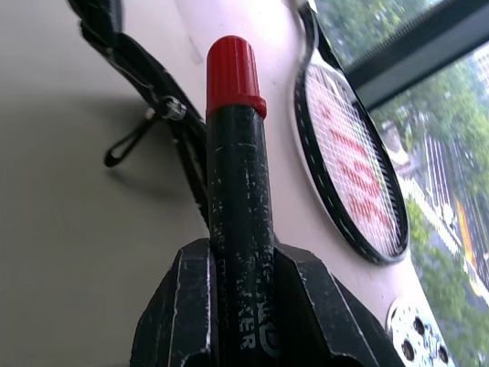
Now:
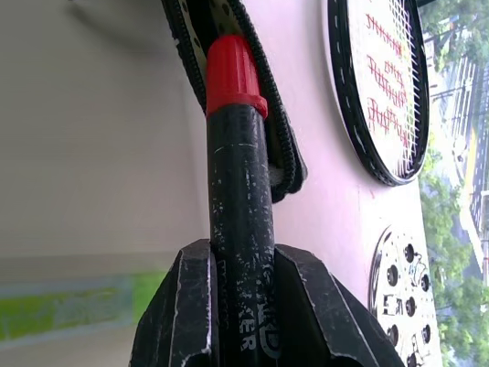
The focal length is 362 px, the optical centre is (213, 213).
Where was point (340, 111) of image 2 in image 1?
[326, 210]
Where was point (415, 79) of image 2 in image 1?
[383, 171]
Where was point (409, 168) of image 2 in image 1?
[398, 248]
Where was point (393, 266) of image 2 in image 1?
[406, 341]
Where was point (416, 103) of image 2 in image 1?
[389, 191]
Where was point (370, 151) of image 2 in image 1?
[359, 238]
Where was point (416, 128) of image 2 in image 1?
[395, 212]
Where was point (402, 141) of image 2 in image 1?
[385, 225]
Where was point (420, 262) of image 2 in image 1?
[432, 334]
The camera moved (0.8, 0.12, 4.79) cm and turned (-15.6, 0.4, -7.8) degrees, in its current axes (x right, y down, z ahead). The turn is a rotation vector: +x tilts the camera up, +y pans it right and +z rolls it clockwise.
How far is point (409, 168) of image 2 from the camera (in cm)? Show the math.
Same point in image 1: (398, 248)
Lens distortion: small
With the camera's turn undone = (398, 248) rotated by (15.6, -0.4, 7.8) degrees = (395, 174)
Parallax in x = 395 - 409 = -14 px
Pixels from centre = 395 - 213 = 182 px
Depth = (focal length * move right - pixels from centre * move ahead) / parallax = (362 * 0.8 - 182 * 4.79) / (-14) = (289.6 - 871.78) / (-14) = -582.18 / (-14) = 41.6 cm
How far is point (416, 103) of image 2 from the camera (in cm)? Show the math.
Same point in image 1: (389, 191)
Lens distortion: small
With the camera's turn undone = (389, 191) rotated by (15.6, -0.4, 7.8) degrees = (402, 114)
Parallax in x = 402 - 416 = -14 px
Pixels from centre = 402 - 213 = 189 px
Depth = (focal length * move right - pixels from centre * move ahead) / parallax = (362 * 0.8 - 189 * 4.79) / (-14) = (289.6 - 905.31) / (-14) = -615.71 / (-14) = 44.0 cm
